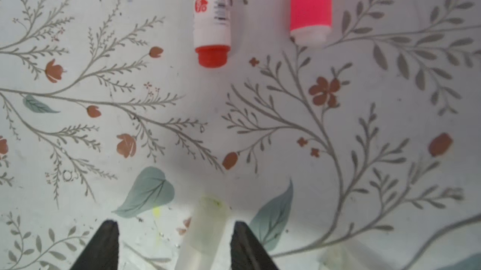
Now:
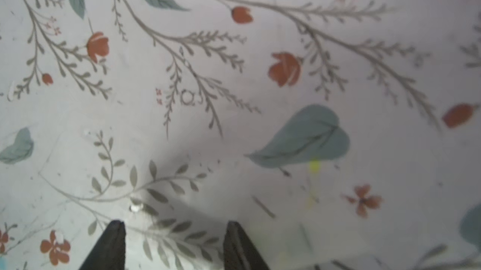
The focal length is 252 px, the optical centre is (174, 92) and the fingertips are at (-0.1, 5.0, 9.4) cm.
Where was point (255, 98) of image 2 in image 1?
[111, 169]
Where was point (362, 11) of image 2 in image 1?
[164, 100]
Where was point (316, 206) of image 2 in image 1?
[162, 239]
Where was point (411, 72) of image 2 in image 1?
[199, 136]
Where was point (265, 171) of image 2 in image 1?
[127, 220]
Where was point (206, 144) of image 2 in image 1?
[85, 208]
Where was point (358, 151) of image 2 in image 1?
[180, 195]
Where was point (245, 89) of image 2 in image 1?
[104, 163]
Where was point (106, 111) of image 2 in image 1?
[12, 196]
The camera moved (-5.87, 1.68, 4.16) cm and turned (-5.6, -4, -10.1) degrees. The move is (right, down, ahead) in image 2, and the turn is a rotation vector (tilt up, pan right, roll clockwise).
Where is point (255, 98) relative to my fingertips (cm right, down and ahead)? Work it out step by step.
In image 1: (111, 169)
Lens distortion: small
Corrected for the turn = (111, 169) rotated by (5.6, 4, 10.1) degrees = (121, 132)
Disparity in x = 121 − 255 = -134 px
Pixels from centre = 121 − 174 = -53 px
Depth = (focal length × move right − pixels from centre × move ahead) / disparity = (252 × (-5.87) − (-53) × 4.16) / (-134) = (-1479.24 − (-220.48)) / (-134) = -1258.76 / (-134) = 9.4 cm
Right of the camera = (x − centre x) × depth / focal length = (255 − 174) × 9.4 / 252 = 3.0 cm
Down from the camera = (y − centre y) × depth / focal length = (98 − 92) × 9.4 / 252 = 0.2 cm
From the fingertips = (right, down, depth) − fingertips = (3.0, 0.2, 9.4) − (-0.1, 5.0, 9.4) = (3.1, -4.8, 0.0) cm
Between the fingers? no
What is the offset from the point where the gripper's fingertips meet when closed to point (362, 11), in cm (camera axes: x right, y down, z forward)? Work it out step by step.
In image 1: (164, 100)
Lens distortion: small
Corrected for the turn = (164, 100) rotated by (5.6, 4, 10.1) degrees = (182, 75)
Disparity in x = 182 − 362 = -180 px
Pixels from centre = 182 − 174 = 8 px
Depth = (focal length × move right − pixels from centre × move ahead) / disparity = (252 × (-5.87) − 8 × 4.16) / (-180) = (-1479.24 − 33.28) / (-180) = -1512.52 / (-180) = 8.4 cm
Right of the camera ≈ 6.3 cm
Down from the camera ≈ -2.5 cm
From the fingertips = (right, down, depth) − fingertips = (6.3, -2.5, 8.4) − (-0.1, 5.0, 9.4) = (6.4, -7.5, -1.0) cm
Between the fingers? no
